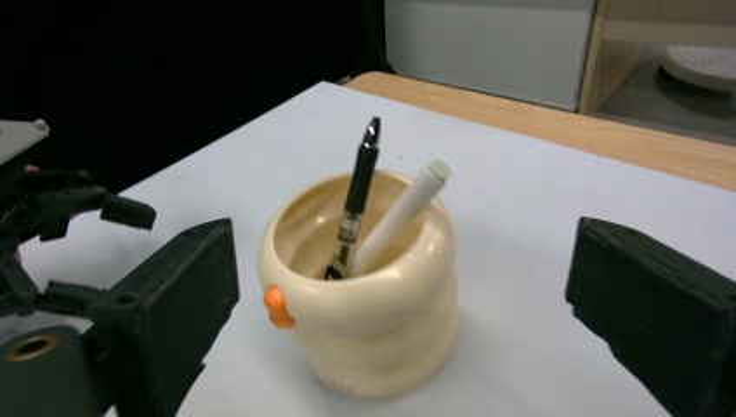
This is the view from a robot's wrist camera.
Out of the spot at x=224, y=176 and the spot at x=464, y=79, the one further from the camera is the spot at x=464, y=79.
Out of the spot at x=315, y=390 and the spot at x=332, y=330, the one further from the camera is the spot at x=315, y=390.
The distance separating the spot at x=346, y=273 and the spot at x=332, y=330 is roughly 5 cm.
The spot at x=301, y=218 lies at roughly 22 cm from the camera.
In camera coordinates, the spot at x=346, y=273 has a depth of 21 cm.
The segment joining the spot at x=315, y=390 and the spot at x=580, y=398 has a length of 15 cm.
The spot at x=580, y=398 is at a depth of 20 cm.
